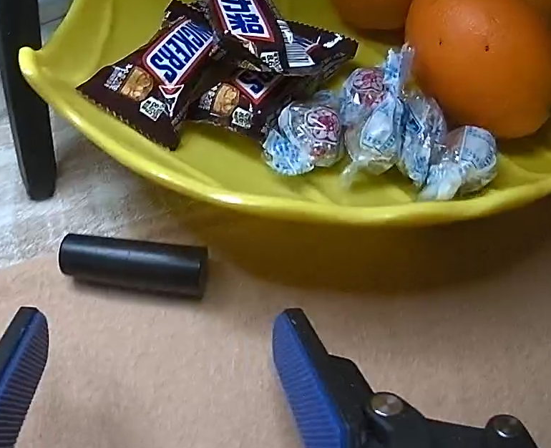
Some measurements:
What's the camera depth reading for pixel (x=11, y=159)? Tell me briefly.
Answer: Looks like 18.1 cm.
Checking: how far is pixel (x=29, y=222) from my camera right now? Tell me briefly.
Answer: About 16.1 cm from the camera.
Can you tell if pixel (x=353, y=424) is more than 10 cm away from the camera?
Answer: No
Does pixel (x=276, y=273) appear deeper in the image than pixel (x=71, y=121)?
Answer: Yes
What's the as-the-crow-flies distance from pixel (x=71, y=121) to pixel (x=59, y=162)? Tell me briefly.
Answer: About 5.9 cm apart.
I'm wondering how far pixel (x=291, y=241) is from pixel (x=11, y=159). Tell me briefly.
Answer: Roughly 13.6 cm in a straight line.
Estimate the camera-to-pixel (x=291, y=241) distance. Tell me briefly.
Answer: The camera is 16.3 cm from pixel (x=291, y=241).
